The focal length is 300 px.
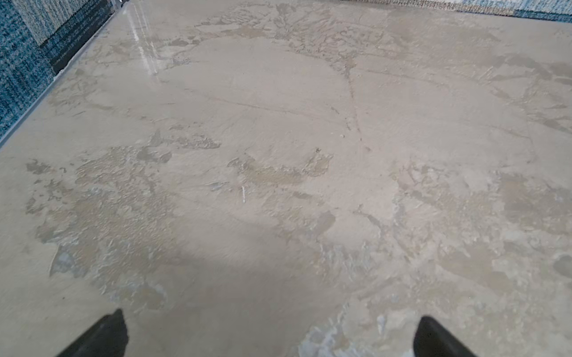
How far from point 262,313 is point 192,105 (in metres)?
0.161

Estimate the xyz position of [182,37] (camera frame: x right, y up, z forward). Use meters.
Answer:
(-0.107, 0.136, 0.295)

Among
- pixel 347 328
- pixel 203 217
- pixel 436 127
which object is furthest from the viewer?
pixel 436 127

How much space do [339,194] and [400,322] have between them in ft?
0.252

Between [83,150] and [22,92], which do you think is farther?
[22,92]

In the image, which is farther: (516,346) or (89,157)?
(89,157)

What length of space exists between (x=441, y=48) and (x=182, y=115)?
261mm

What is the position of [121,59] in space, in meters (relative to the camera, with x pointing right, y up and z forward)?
(-0.156, 0.106, 0.269)

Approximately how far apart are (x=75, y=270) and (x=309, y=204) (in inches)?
5.60

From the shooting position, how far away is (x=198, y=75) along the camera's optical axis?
0.863 feet

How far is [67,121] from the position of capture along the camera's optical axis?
22.5 cm

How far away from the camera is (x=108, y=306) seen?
158 mm

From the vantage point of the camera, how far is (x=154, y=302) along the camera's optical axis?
16.0 cm

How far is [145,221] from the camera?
185mm

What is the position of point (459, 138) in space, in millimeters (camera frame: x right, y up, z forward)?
(133, 30, 240)

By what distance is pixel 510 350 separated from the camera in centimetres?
16.2

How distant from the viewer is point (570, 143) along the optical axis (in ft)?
0.798

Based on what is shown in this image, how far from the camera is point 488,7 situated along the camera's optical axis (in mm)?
378

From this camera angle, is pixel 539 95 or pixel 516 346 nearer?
pixel 516 346

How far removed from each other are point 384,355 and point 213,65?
245mm

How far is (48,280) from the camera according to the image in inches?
6.39

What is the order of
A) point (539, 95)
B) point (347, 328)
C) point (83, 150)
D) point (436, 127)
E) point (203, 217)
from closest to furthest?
point (347, 328)
point (203, 217)
point (83, 150)
point (436, 127)
point (539, 95)

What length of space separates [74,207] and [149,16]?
22.4cm
